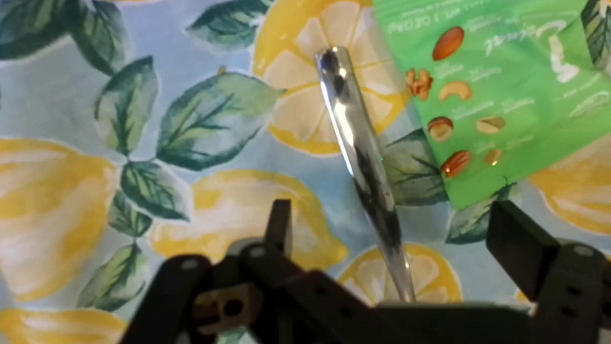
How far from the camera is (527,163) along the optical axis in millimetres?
176

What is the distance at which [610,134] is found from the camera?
177 mm

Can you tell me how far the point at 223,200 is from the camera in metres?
0.182

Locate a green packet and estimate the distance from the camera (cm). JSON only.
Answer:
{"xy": [489, 99], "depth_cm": 16.2}

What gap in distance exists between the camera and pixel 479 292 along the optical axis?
190 millimetres

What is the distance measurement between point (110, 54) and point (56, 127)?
0.124ft

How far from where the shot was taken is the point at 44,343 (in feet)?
0.575

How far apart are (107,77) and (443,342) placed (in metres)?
0.165

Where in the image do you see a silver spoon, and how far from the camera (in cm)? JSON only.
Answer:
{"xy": [368, 175], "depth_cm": 17.4}

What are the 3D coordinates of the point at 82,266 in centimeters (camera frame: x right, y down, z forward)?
(-9.9, 4.2, 17.8)

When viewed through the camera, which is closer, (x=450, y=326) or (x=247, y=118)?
(x=450, y=326)

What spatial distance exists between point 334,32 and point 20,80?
128mm

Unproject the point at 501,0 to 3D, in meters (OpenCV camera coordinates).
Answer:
(0.076, -0.066, 0.149)

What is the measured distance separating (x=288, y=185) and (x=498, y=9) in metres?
0.112

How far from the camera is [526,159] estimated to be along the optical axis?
0.574 ft

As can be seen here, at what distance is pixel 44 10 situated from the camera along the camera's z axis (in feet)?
0.532

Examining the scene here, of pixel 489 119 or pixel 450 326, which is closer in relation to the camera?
pixel 450 326

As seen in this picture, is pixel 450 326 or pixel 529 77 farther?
pixel 529 77

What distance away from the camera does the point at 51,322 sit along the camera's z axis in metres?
0.174
